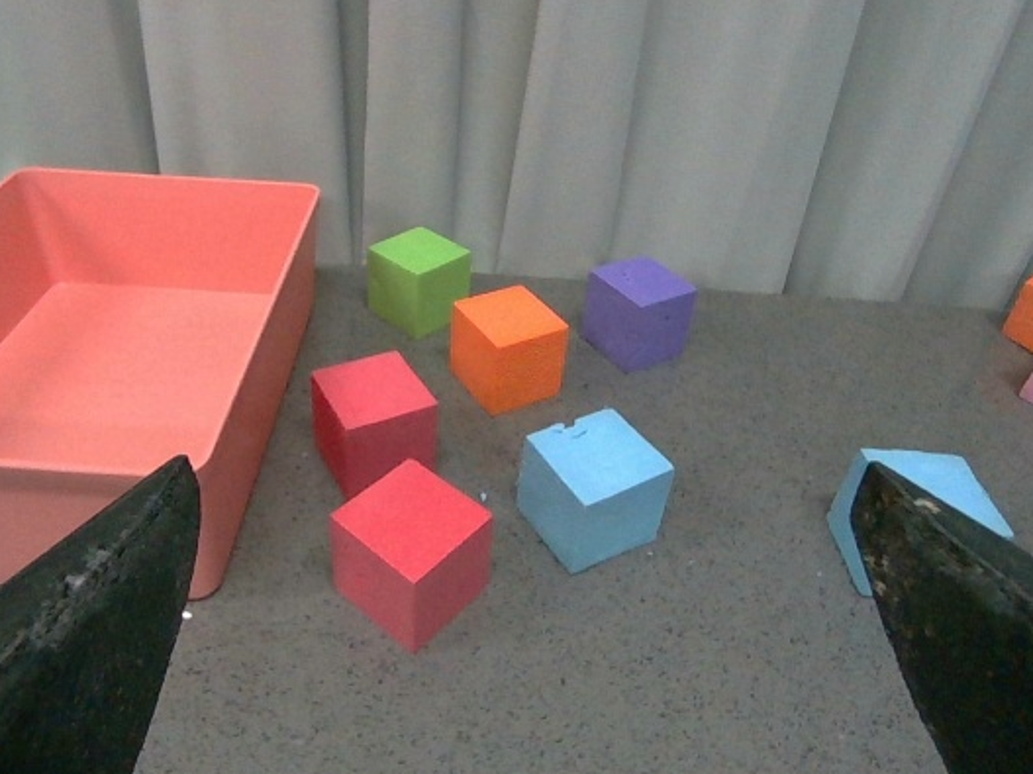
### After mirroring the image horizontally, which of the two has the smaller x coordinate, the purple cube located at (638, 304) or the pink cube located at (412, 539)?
The purple cube.

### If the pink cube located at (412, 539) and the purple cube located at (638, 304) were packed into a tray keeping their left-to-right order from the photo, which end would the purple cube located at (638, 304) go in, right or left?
Right.

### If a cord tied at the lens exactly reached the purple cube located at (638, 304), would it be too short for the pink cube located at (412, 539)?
No.

